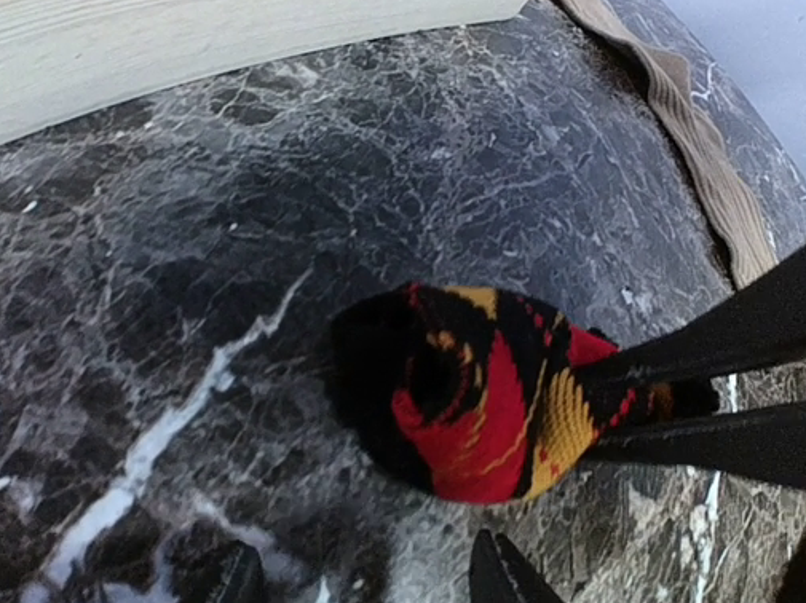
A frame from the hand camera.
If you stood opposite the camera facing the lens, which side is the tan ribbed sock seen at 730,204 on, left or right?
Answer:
left
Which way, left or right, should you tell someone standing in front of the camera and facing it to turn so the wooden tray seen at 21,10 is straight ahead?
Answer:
right
